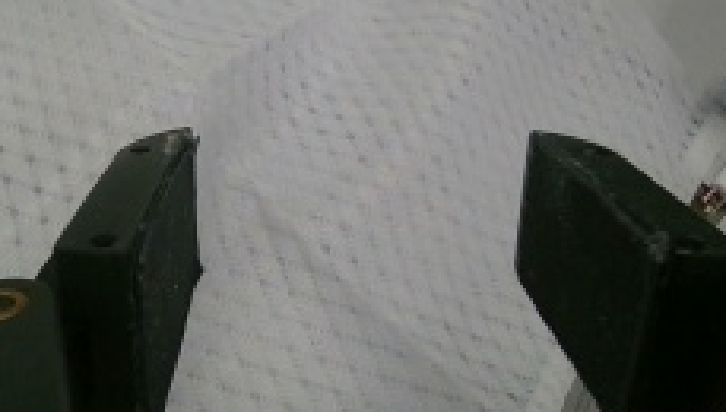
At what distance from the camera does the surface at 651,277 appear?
79mm
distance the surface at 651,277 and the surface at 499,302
104mm
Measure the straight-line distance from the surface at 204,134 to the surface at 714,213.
158mm
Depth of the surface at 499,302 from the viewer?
182mm
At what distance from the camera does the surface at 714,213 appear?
222mm
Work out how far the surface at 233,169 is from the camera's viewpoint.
166mm
